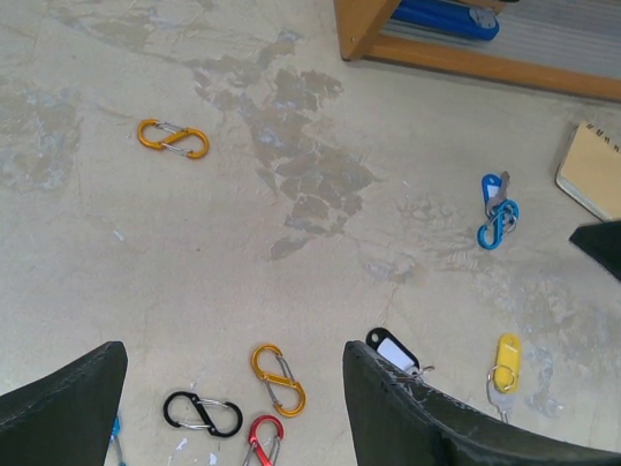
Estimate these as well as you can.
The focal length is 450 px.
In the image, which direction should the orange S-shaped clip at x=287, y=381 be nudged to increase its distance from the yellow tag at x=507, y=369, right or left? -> Left
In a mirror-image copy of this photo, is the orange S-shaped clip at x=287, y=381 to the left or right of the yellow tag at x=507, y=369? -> Right
